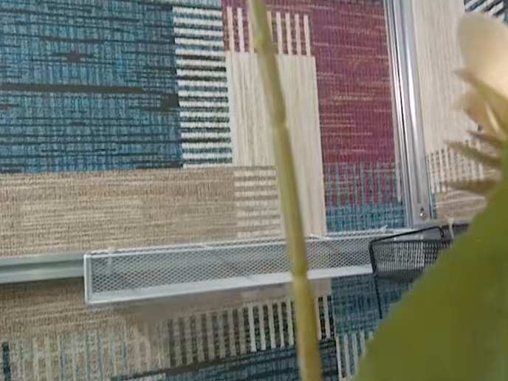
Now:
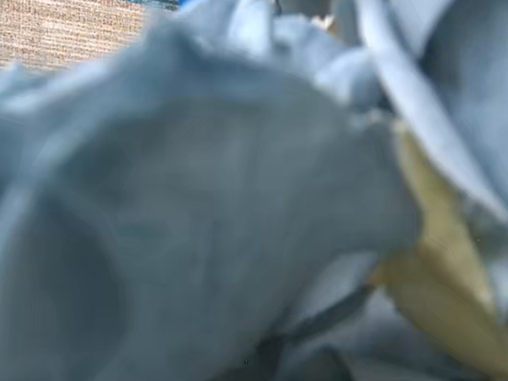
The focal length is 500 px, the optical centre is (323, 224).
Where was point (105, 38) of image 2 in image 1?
[82, 208]
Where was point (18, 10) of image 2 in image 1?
out of view
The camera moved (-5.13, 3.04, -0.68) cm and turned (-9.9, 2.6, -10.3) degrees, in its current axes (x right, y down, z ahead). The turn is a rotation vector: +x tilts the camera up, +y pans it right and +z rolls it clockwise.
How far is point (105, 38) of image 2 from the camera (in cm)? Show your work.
Same point in image 1: (82, 208)
Lens distortion: small, but non-square pixels can throw off triangulation
Depth by eye ≈ 61.9 cm
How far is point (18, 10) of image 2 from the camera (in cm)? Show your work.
Same point in image 1: out of view, so can't triangulate
Depth by eye ≈ 57.6 cm
